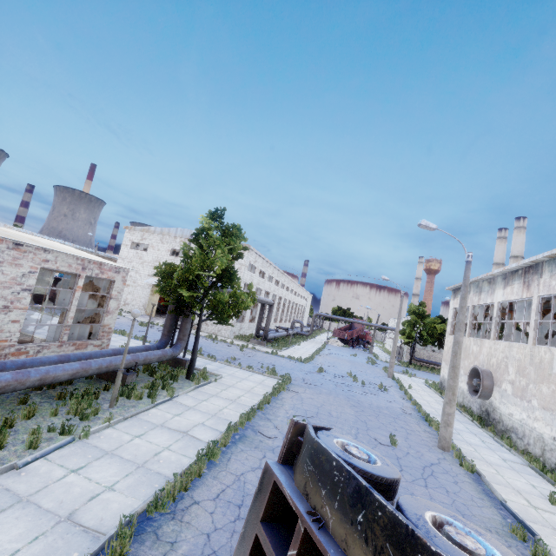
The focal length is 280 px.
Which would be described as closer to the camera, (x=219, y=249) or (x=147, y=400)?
(x=147, y=400)

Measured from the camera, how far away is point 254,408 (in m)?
11.5

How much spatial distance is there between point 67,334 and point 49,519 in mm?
9318

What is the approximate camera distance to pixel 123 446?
302 inches

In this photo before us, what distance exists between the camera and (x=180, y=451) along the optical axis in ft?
26.2

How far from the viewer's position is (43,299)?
91.6ft

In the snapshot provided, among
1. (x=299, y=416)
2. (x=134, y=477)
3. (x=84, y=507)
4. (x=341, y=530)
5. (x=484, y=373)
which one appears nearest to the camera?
(x=341, y=530)

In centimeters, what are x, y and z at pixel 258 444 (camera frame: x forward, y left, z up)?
(930, 65, -557)

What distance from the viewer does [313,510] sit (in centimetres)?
347

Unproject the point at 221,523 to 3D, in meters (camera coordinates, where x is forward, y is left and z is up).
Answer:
(5.74, 1.18, -5.07)

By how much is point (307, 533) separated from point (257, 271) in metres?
35.5

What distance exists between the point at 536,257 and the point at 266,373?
16.8 meters

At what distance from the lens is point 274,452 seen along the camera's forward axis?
9016mm

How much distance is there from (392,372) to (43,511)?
28.5 m

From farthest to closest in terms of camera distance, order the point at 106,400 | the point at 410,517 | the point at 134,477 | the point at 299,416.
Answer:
1. the point at 299,416
2. the point at 106,400
3. the point at 134,477
4. the point at 410,517

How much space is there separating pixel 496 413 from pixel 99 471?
66.6 ft

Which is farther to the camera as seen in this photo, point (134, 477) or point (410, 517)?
point (134, 477)

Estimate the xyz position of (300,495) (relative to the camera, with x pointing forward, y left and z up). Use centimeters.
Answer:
(369, -29, -289)

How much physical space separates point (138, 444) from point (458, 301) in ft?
89.4

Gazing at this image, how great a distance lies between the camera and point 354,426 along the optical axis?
12719 millimetres

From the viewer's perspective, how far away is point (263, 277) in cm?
4178

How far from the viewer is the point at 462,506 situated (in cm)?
819

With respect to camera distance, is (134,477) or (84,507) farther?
(134,477)
